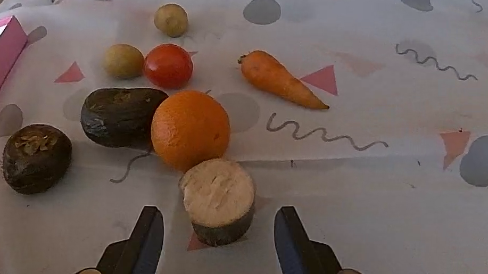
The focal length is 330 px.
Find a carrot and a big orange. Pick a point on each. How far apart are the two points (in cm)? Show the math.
Carrot: pixel (258, 66), depth ≈ 19.2 cm
Big orange: pixel (191, 129), depth ≈ 14.8 cm
Gap in the image plane ≈ 5.2 cm
Depth gap = 19.2 - 14.8 = 4.4 cm
Distance = √(gap in the image plane² + depth gap²) = √(5.2² + 4.4²) = 6.8 cm
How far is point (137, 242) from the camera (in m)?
0.091
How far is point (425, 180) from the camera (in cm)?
14.1
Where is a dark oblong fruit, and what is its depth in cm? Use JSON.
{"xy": [117, 117], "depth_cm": 16.6}
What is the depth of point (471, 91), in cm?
17.3
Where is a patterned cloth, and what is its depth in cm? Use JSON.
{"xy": [474, 158], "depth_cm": 13.8}
